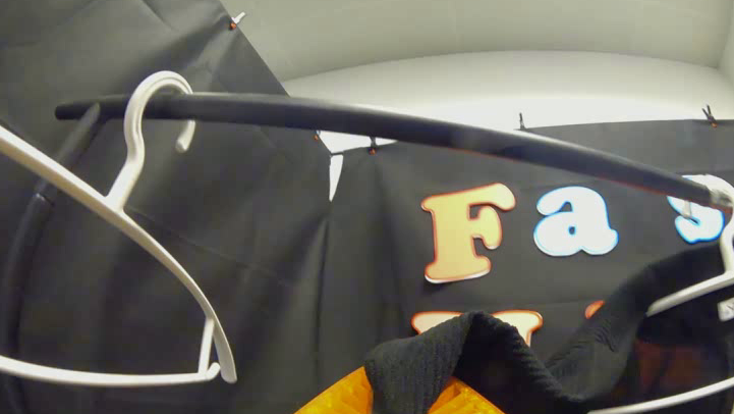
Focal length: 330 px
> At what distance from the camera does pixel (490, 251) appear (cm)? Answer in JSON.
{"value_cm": 78.1}
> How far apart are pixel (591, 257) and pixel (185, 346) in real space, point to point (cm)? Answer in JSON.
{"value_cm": 91.6}
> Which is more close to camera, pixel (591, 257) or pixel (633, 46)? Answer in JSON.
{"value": "pixel (591, 257)"}
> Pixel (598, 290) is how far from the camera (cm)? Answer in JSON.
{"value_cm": 59.1}
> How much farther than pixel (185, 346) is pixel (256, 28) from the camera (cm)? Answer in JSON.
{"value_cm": 128.0}
